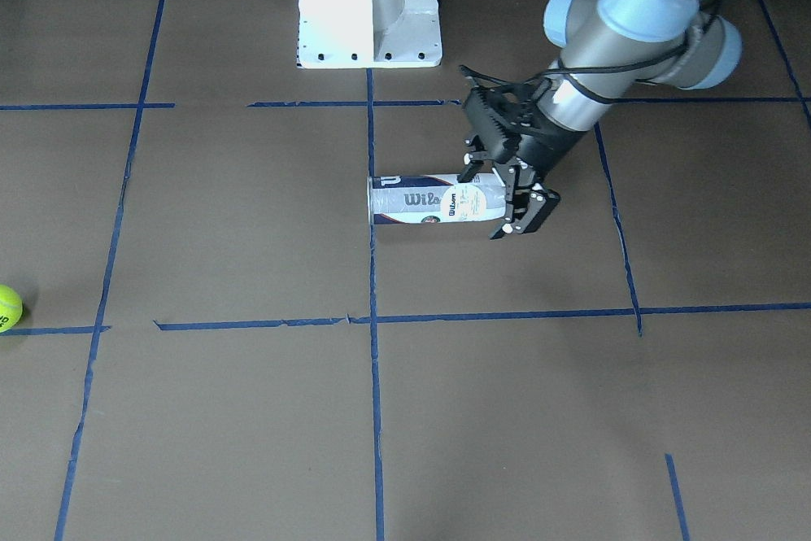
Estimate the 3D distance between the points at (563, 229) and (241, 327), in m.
0.52
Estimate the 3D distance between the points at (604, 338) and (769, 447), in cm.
26.1
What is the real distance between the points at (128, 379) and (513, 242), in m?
0.60
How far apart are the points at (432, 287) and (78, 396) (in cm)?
51.7
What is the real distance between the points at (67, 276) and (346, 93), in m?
0.54
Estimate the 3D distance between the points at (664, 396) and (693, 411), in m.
0.04
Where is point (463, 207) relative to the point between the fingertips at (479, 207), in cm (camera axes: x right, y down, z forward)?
-0.9, -1.0, 12.8
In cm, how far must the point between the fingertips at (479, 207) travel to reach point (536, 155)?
13.3
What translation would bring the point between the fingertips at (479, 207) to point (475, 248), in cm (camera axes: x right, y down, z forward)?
1.3, 5.2, 16.4
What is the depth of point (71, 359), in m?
0.79
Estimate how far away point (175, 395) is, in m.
0.78
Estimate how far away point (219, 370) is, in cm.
79.1
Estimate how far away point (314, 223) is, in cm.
89.2
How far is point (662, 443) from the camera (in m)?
0.78
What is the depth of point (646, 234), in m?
0.92
